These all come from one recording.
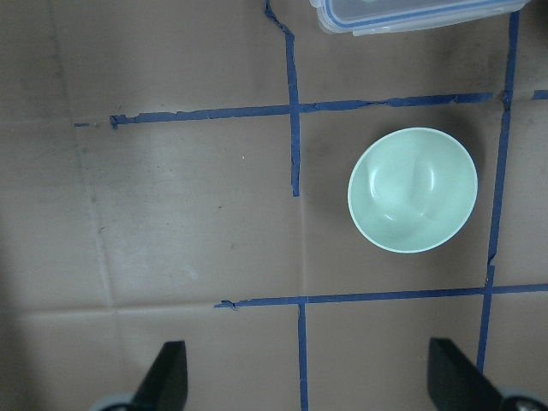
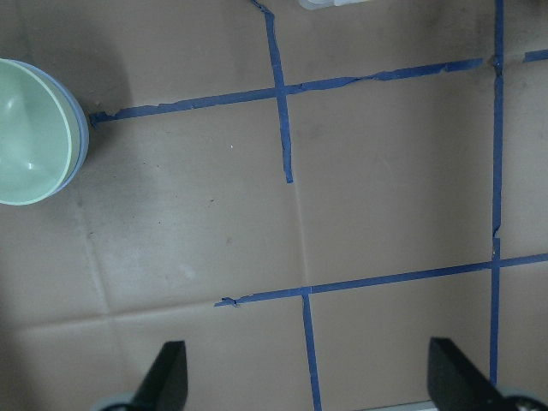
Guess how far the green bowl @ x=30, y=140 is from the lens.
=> 42.4 cm
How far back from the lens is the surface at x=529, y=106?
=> 43.9 cm
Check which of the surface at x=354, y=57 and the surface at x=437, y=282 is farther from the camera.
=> the surface at x=437, y=282
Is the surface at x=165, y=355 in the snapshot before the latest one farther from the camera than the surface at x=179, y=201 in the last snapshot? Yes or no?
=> no
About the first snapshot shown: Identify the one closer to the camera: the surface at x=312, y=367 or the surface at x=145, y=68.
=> the surface at x=145, y=68
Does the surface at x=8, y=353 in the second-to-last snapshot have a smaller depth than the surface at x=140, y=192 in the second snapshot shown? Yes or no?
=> no
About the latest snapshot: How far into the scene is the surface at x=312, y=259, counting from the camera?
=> 48.0 cm
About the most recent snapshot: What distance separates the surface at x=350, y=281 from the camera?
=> 48.8 cm
